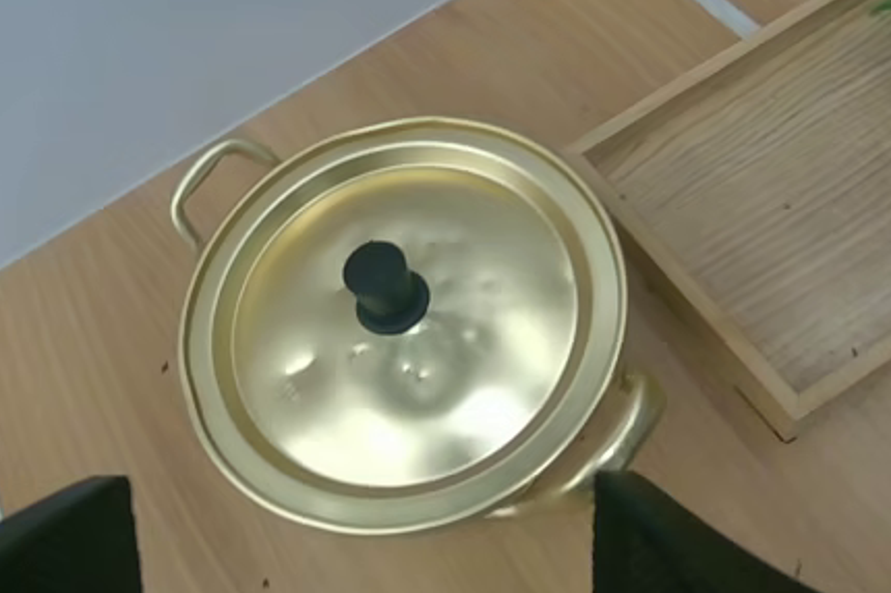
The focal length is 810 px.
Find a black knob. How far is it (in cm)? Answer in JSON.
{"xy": [390, 293], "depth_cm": 27.7}
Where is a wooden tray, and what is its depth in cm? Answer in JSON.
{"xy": [823, 193], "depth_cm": 35.6}
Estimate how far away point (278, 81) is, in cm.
45.3
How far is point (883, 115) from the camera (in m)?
0.37
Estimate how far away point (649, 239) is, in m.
0.34
